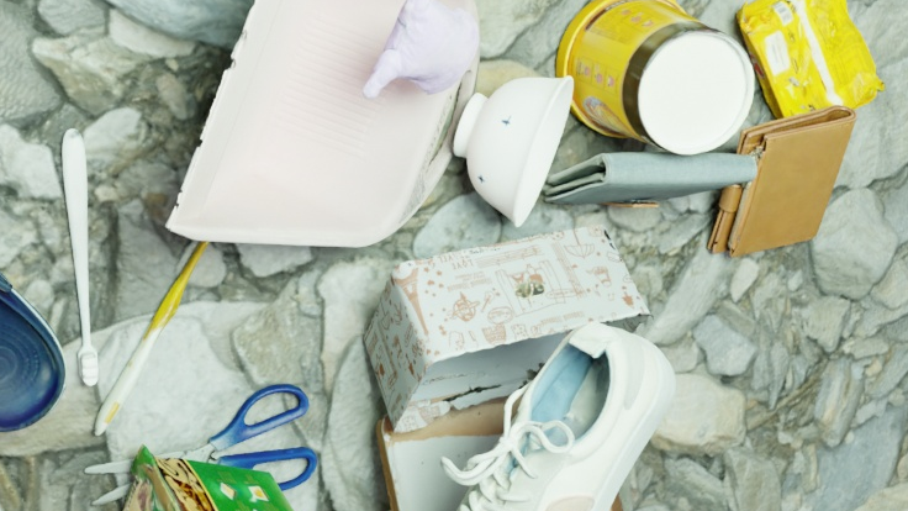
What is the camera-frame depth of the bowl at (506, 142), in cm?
84.2
